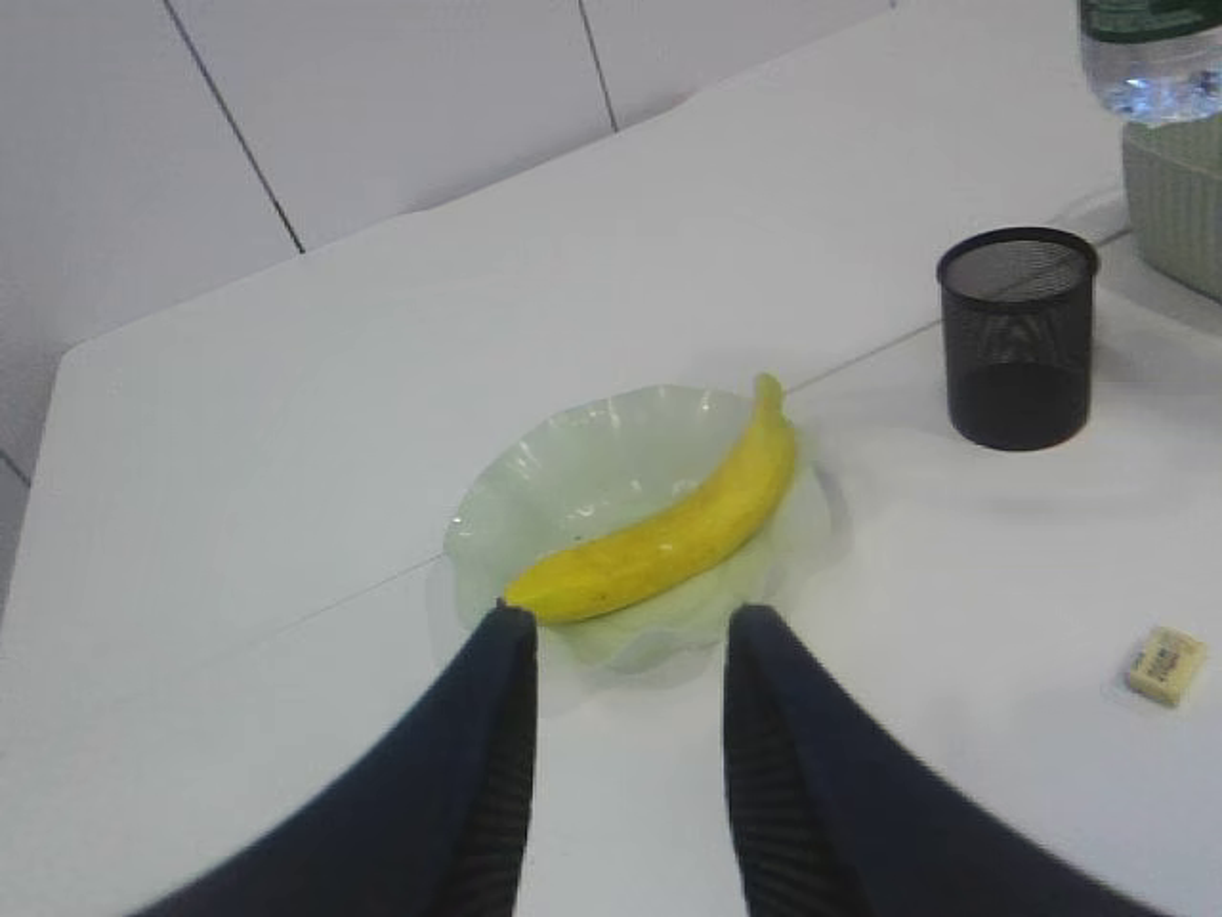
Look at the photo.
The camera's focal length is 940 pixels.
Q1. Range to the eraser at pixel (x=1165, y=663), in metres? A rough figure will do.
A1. 0.42 m

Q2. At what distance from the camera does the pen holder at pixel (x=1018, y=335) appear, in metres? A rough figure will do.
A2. 0.51 m

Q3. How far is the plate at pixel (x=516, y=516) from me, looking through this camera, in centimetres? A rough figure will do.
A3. 57 cm

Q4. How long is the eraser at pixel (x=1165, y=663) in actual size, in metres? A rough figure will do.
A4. 0.03 m

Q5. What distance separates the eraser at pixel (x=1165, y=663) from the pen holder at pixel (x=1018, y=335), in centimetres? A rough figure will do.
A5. 18 cm

